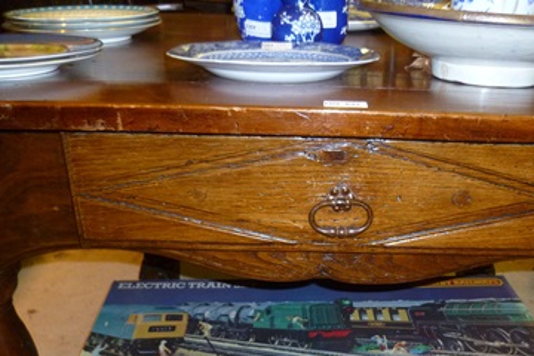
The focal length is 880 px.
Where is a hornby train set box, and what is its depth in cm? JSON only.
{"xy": [307, 347], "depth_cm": 116.1}
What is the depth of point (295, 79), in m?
0.940
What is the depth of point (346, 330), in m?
1.193
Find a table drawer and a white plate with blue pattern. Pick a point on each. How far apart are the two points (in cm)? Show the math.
Table drawer: at (319, 192), depth ≈ 91.6 cm
White plate with blue pattern: at (273, 60), depth ≈ 93.1 cm
Offset across the image ≈ 15.0 cm
Depth offset = 93.1 − 91.6 = 1.5 cm
Total distance = √(offset across the image² + depth offset²) = √(15.0² + 1.5²) = 15.1 cm
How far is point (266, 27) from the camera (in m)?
1.088
